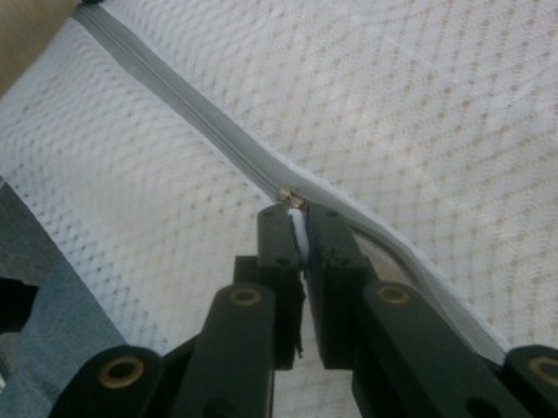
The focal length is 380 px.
**Which is farther away in this picture, the point at (473, 328) or the point at (138, 115)? Tell me briefly.**
The farther one is the point at (138, 115).

**Could you check which is nearer to the camera, the point at (478, 244) or the point at (201, 242)? Tell me briefly.**
The nearer one is the point at (478, 244).

**How distant is the point at (473, 328) from the point at (138, 115)? Tell me briefly.**
roughly 16.1 cm

**From the camera's point of view, which is nearer: the point at (523, 239) or the point at (196, 296)? Tell me briefly.**
That would be the point at (523, 239).

**What distance is the point at (225, 82) from the camera at? Tell me briefly.**
It's 16.9 cm away.

**Next, the distance between the point at (196, 296) and the point at (201, 242). Tell me briefly.**
roughly 2.3 cm

